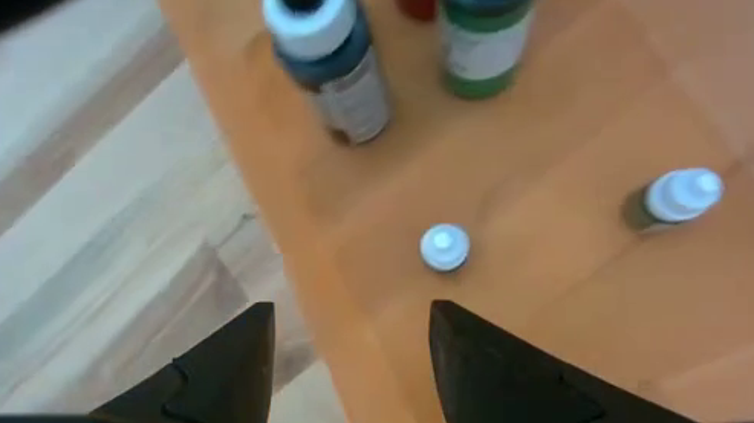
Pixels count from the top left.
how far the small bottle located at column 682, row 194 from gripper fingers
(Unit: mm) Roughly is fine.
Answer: 143
